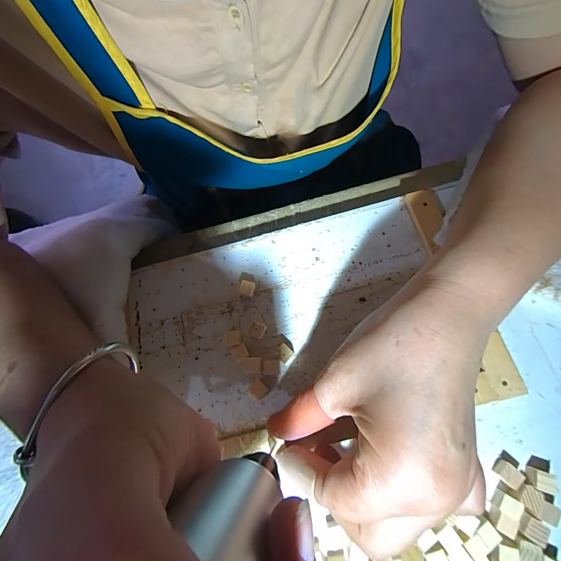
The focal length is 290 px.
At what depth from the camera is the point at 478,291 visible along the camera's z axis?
0.140 metres

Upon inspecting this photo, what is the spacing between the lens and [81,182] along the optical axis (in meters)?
1.246

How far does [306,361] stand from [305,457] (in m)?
0.061

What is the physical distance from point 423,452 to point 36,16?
26.1cm

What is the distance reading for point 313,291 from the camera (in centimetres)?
22.3

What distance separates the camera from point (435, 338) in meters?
0.131

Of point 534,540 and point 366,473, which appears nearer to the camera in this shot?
point 366,473

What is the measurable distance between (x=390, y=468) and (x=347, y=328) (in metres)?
0.106

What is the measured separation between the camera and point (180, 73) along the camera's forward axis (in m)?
0.180

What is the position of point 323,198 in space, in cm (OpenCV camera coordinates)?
(3.9, -7.3, 26.4)

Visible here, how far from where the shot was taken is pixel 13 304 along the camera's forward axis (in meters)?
0.156

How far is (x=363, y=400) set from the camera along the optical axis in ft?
0.453

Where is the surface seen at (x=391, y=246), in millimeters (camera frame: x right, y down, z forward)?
(86, -26, 226)

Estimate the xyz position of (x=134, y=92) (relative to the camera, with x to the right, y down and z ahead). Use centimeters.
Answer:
(-9.0, -11.6, 18.2)

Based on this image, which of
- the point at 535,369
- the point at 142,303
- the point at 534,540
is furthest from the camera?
the point at 142,303

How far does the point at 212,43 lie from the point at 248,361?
19.5cm

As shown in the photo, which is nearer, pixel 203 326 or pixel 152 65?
pixel 152 65

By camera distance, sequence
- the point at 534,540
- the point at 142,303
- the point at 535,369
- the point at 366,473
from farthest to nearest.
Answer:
the point at 142,303 > the point at 535,369 > the point at 534,540 > the point at 366,473

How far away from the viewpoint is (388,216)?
0.236 meters

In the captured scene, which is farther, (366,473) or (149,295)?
(149,295)

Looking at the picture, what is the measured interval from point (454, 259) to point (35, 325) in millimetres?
213

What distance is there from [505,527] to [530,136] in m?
0.221

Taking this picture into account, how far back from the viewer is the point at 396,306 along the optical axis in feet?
0.487
